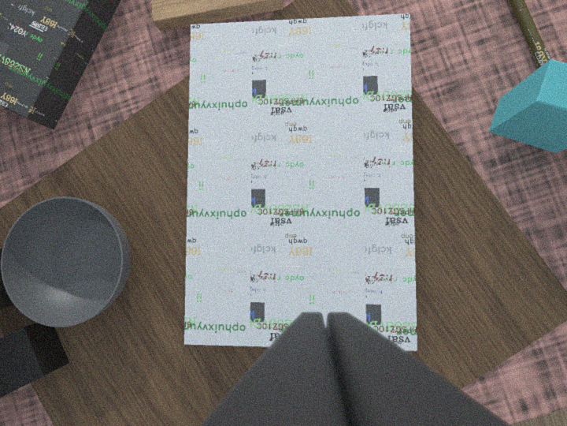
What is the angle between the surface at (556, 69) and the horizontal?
0 degrees
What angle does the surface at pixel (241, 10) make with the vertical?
0 degrees
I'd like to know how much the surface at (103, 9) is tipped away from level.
90 degrees
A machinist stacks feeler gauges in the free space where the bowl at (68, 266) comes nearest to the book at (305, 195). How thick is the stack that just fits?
0.044 m
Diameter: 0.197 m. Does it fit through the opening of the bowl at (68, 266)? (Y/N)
N
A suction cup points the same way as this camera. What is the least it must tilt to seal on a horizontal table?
7 degrees
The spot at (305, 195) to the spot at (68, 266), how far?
0.199 m
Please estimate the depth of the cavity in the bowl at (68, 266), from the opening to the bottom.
0.031 m
